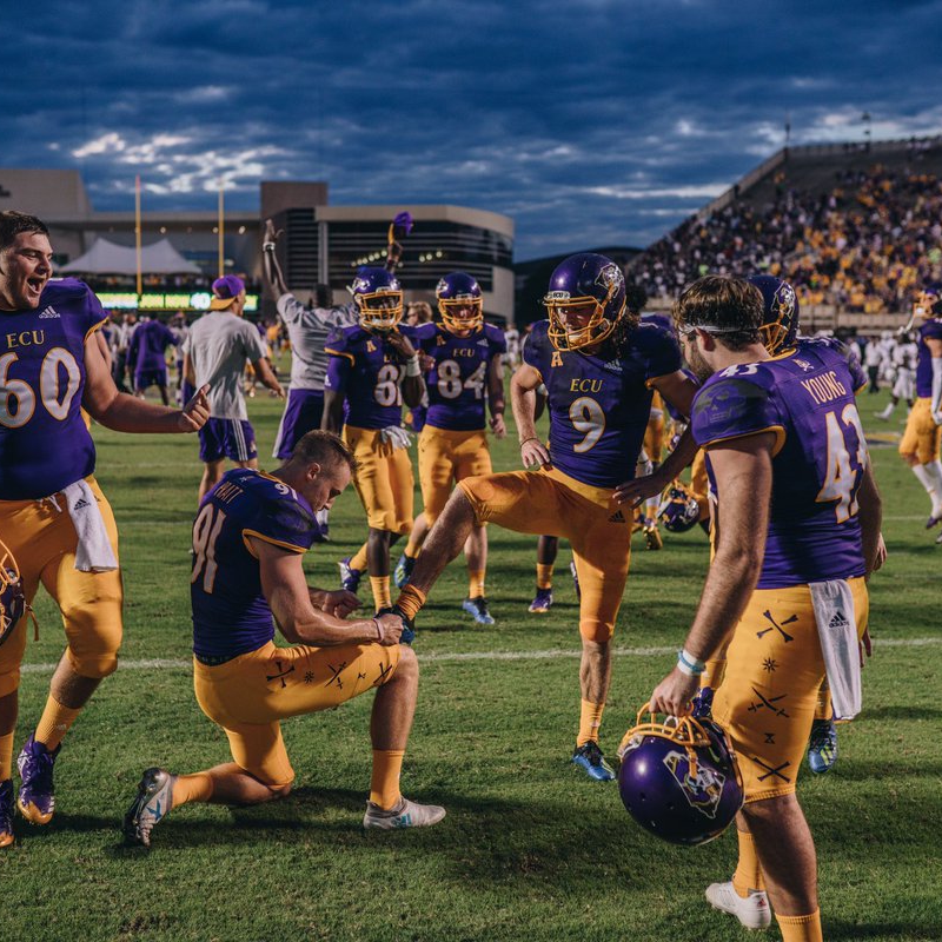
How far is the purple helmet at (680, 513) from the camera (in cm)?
757.4
